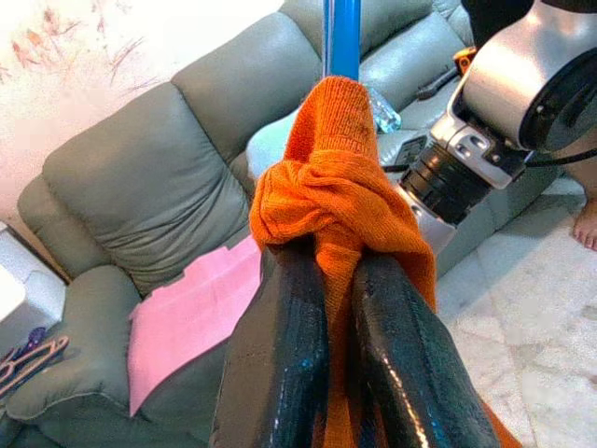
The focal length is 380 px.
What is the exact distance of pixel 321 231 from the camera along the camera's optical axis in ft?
0.27

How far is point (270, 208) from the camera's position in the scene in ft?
0.28

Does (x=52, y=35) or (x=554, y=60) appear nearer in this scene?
(x=554, y=60)

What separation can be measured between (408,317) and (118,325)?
1.07m

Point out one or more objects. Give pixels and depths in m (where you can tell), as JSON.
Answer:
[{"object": "blue hanger", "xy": [342, 36]}, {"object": "orange garment", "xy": [336, 188], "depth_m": 0.078}]

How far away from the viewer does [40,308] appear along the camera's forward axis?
3.116 feet

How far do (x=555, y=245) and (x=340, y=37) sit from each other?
3.834 feet

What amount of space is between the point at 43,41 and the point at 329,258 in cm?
148.0

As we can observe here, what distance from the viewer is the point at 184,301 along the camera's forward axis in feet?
3.24

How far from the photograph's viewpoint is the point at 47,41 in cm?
117.6

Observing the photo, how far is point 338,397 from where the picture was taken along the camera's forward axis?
7.6cm

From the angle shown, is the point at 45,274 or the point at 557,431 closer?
the point at 557,431

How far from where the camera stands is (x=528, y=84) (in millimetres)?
218

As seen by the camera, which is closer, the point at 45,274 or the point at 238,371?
the point at 238,371

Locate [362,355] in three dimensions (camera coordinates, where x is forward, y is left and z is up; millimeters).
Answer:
(63, -11, -22)

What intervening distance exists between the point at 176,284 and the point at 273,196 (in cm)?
106.0

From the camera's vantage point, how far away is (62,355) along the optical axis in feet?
2.77

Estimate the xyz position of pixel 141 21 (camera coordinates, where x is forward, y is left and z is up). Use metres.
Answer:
(1.222, 0.518, 0.658)
